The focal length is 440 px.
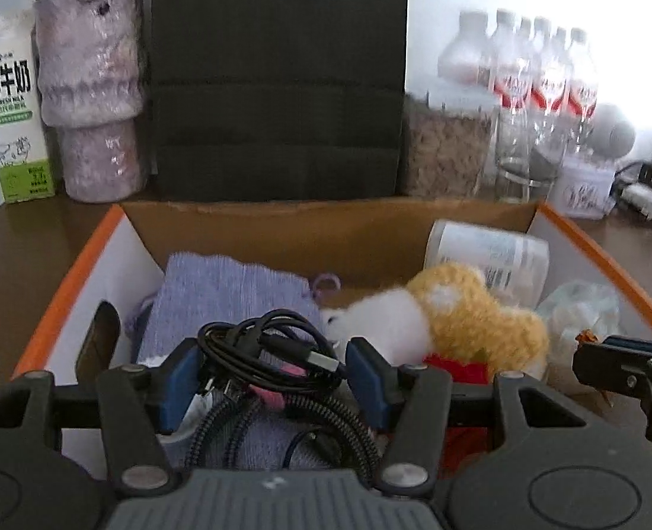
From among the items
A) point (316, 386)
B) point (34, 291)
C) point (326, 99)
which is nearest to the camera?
point (316, 386)

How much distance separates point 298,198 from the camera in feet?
1.531

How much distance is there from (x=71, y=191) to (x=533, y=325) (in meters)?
0.481

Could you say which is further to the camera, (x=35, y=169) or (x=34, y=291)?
(x=35, y=169)

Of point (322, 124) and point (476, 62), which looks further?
point (476, 62)

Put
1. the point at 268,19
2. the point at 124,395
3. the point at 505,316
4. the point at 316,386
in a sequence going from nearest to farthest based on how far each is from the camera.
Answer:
the point at 124,395
the point at 316,386
the point at 505,316
the point at 268,19

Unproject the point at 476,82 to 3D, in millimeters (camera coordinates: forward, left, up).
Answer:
(495, -192, 221)

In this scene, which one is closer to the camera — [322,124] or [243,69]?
[243,69]

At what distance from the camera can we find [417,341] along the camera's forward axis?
227 mm

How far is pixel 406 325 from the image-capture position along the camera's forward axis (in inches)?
9.11

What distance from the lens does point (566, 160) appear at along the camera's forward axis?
18.80 inches

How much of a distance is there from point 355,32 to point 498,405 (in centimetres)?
38.8

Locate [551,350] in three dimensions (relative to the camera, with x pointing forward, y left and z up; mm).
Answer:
(220, -126, -48)

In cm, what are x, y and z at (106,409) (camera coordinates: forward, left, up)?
(7.7, 4.3, -3.0)

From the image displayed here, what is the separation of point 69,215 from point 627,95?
2.628 ft

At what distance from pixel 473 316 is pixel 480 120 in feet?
0.981

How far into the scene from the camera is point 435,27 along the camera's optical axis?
1.601ft

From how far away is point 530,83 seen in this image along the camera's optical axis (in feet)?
1.590

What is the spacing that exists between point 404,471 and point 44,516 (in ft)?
0.176

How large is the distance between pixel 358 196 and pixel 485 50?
0.258m

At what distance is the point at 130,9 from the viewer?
36.3 centimetres

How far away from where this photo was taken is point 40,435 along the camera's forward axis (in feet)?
0.212

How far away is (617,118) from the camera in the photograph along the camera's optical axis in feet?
1.661
